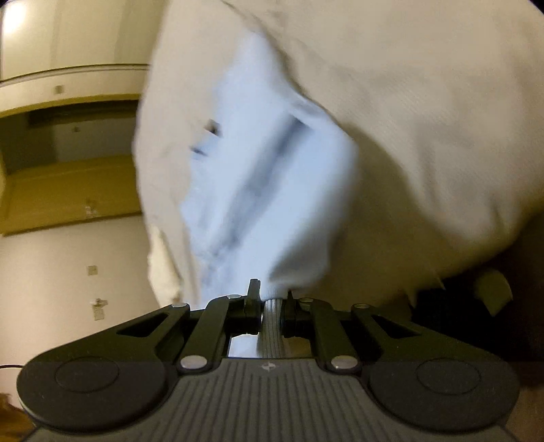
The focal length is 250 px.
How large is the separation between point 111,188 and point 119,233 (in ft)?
1.558

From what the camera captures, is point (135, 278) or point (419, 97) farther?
point (135, 278)

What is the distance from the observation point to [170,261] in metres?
0.941

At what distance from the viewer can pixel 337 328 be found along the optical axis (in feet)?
0.254

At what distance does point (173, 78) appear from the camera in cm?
66.2

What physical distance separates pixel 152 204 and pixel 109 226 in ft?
4.285

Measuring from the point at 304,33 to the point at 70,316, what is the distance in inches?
85.62

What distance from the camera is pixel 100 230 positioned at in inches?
74.31

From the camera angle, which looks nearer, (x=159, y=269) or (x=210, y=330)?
(x=210, y=330)

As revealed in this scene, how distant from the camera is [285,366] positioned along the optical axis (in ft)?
0.191

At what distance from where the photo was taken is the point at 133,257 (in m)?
1.911

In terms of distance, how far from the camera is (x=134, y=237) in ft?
6.585

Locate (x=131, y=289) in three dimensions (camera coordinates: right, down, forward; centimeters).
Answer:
(-113.4, 44.3, 177.4)

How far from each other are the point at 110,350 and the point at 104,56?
2.329 metres

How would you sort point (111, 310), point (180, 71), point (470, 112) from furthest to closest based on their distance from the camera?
1. point (111, 310)
2. point (180, 71)
3. point (470, 112)

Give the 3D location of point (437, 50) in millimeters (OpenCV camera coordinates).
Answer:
(120, -135, 122)

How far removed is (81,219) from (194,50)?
199.9cm

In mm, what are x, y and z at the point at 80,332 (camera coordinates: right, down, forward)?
(-1456, 736, 1397)

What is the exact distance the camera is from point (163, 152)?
809 millimetres

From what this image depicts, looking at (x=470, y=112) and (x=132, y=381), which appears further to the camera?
(x=470, y=112)

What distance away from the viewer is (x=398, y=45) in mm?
149

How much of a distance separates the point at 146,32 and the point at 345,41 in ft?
6.941

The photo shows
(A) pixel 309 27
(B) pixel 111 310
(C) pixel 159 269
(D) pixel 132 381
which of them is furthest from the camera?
(B) pixel 111 310
